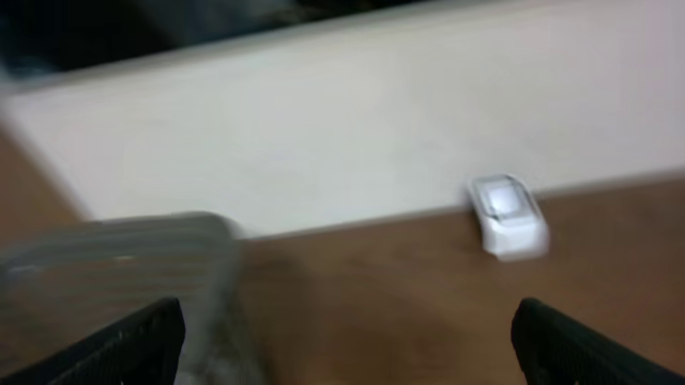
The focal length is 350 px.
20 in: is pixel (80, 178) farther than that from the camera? yes
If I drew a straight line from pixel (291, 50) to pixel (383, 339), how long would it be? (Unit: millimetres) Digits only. 454
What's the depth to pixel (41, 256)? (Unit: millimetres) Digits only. 386
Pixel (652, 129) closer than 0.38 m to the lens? no
